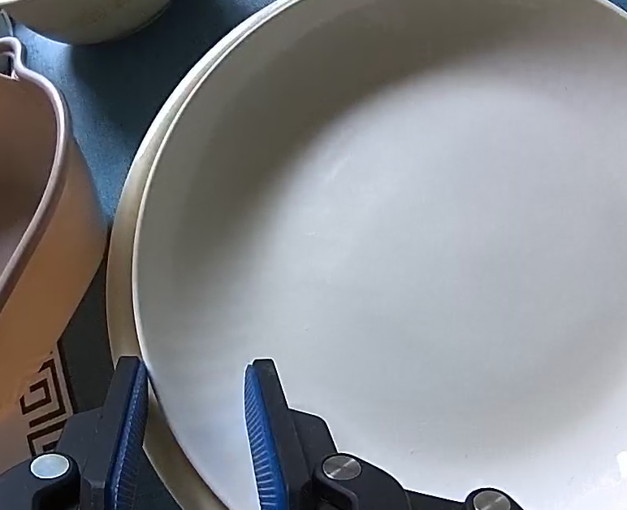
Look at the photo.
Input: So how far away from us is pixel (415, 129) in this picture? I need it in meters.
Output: I'd estimate 0.154 meters.
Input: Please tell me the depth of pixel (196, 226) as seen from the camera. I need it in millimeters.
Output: I'd estimate 139 millimeters.
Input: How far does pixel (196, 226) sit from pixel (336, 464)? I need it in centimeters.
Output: Best guess: 8.4 centimeters.
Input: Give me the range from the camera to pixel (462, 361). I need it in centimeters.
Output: Roughly 13.0 centimeters.
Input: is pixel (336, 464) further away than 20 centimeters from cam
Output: no
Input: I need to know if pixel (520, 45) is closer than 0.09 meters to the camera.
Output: no
